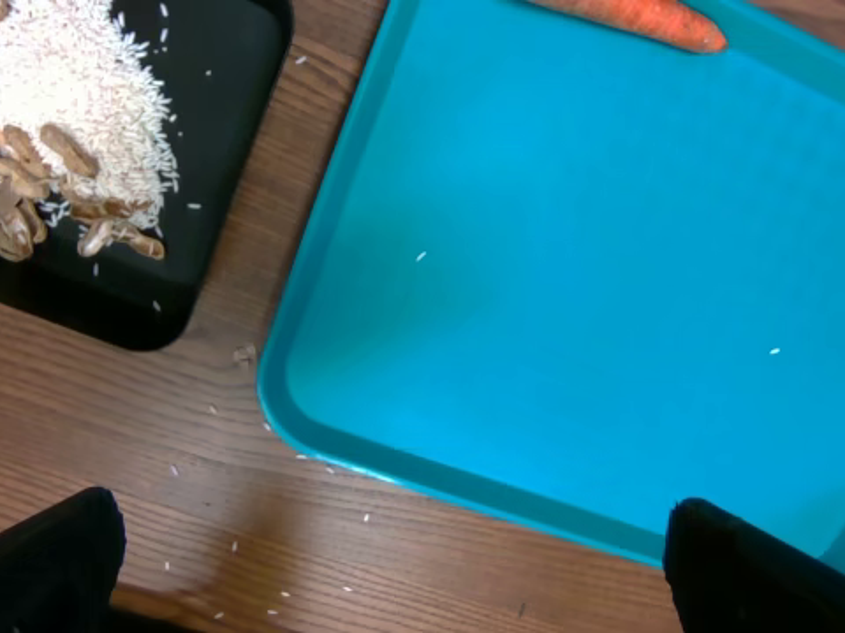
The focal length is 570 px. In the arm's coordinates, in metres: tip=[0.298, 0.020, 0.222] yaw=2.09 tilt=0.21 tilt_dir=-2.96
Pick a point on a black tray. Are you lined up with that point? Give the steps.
Black tray: at (227, 34)
Spot straight below the gripper: (366, 275)
Gap right in the picture: about -0.067 m
Gap up in the picture: about 0.119 m
Picture right, in the arm's axes = (cos(yaw), sin(yaw)) = (cos(2.09), sin(2.09)) = (-0.496, 0.868)
Picture up, in the arm's axes = (-sin(yaw), cos(yaw)) = (-0.868, -0.496)
Move = gap right * picture right + gap up * picture up = -0.067 * (-0.496, 0.868) + 0.119 * (-0.868, -0.496) = (-0.070, -0.117) m
Target = tip + move = (0.298, 0.020) + (-0.070, -0.117) = (0.228, -0.097) m
Length of the move = sqrt((-0.070)^2 + (-0.117)^2) = 0.136 m
Lined up (within 0.02 m)? 0.136 >= 0.02, so no
